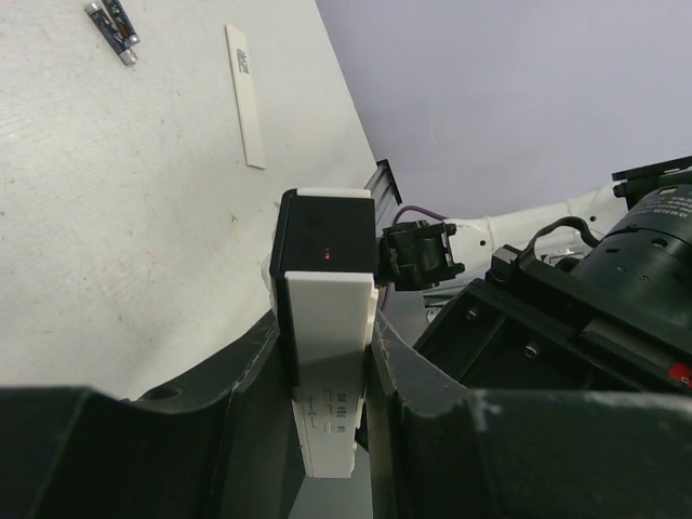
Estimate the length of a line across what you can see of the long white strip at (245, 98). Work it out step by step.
Physical size ≈ 15.4 cm
Opposite edges: (234, 27), (257, 168)
Apparent size = √((257 - 234)² + (168 - 27)²) = 143 px
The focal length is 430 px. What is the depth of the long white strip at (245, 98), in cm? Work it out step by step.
Distance from the camera = focal length × physical size / apparent size = 430 × 15.4 / 143 = 46.3 cm
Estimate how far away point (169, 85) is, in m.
0.35
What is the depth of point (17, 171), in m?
0.24
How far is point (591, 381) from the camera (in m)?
0.15
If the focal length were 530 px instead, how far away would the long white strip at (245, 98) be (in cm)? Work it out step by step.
Distance from the camera = focal length × physical size / apparent size = 530 × 15.4 / 143 = 57.1 cm
